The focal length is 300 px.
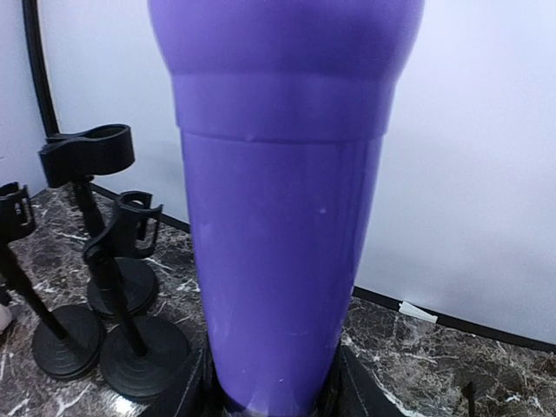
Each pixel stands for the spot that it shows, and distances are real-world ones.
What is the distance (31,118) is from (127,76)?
37.0 cm

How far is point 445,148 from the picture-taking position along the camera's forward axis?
0.276 metres

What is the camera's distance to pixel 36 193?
1.993 ft

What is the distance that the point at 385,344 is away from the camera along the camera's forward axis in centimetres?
33.9

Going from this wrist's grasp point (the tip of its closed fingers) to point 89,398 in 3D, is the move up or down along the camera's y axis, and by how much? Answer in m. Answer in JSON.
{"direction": "down", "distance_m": 0.167}

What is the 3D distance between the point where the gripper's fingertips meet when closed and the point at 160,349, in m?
0.269

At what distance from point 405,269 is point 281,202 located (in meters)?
0.390

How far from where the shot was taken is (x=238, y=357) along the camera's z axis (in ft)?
0.202

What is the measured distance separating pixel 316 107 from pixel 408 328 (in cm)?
40.8

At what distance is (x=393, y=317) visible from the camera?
372 millimetres

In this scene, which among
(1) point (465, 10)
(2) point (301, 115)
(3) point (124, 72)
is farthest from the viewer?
(3) point (124, 72)

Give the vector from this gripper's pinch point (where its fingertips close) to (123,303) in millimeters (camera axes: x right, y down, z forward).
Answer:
(-133, 34, 145)

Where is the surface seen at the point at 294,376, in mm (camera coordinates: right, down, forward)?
(6, 40, 63)

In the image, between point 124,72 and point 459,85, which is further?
point 124,72

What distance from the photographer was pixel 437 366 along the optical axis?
307 mm

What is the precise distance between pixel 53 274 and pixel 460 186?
23.39 inches

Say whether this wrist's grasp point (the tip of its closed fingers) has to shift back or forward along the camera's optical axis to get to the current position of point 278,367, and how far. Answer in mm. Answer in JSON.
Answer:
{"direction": "back", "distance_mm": 33}

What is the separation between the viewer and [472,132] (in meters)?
0.253

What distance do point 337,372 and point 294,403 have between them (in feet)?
0.057

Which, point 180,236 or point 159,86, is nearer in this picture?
point 159,86

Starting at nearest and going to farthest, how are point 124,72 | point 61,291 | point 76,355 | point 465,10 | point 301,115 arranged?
point 301,115 < point 465,10 < point 76,355 < point 61,291 < point 124,72

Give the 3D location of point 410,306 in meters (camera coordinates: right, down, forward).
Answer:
(0.210, 0.145, 0.395)

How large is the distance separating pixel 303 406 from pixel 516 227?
35.1 centimetres

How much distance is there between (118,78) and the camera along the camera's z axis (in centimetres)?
42.3

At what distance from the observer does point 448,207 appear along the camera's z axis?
0.306m

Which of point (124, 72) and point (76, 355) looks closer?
point (76, 355)

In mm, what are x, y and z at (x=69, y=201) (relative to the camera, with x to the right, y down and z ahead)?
(-437, -15, 547)
